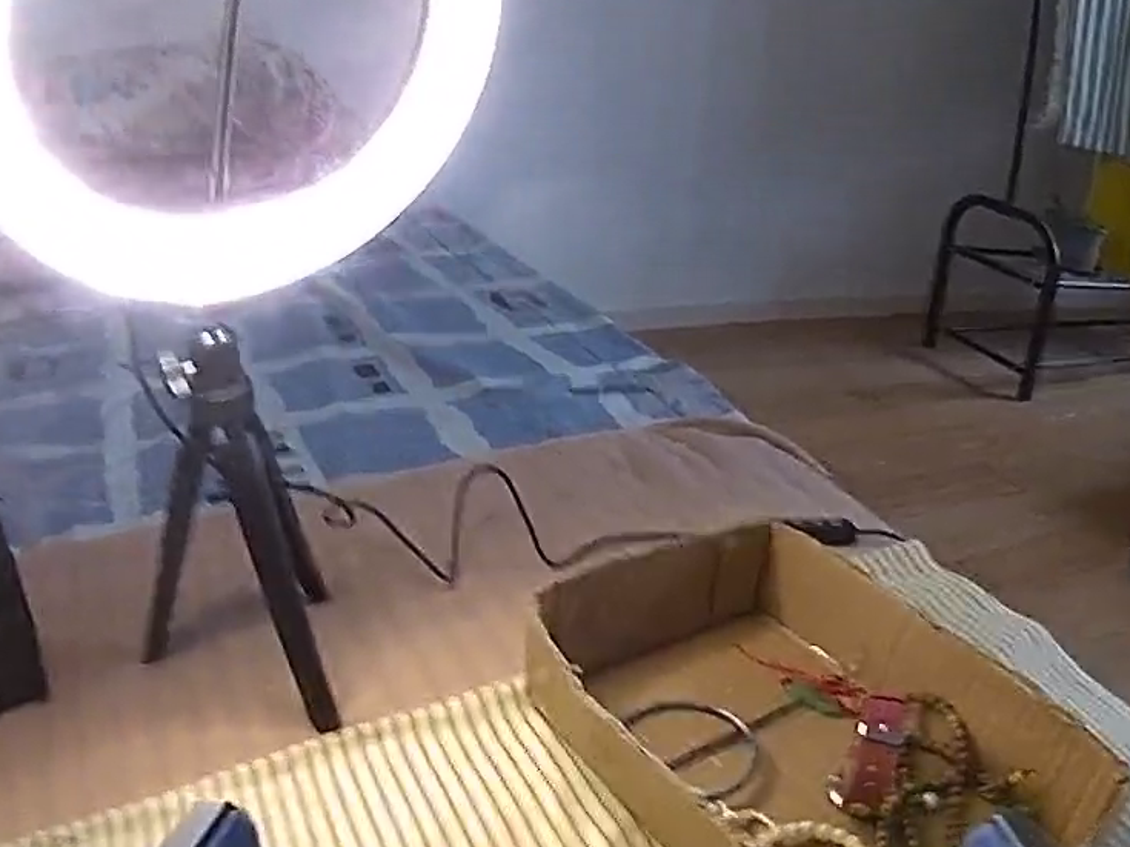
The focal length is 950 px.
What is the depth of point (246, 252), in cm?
38.1
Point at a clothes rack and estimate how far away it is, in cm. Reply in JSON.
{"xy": [1036, 279], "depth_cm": 176.8}
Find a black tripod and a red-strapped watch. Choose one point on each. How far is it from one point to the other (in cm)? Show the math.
Black tripod: at (216, 389), depth ≈ 41.6 cm
Red-strapped watch: at (883, 729), depth ≈ 39.4 cm
Gap across the image ≈ 34.0 cm
Depth gap = 41.6 - 39.4 = 2.2 cm
Straight-line distance = sqrt(gap across the image^2 + depth gap^2) = sqrt(34.0^2 + 2.2^2) = 34.1 cm
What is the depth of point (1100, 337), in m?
2.273
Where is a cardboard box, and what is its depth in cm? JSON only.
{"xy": [686, 618], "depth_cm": 52.8}
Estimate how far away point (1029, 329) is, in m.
2.220
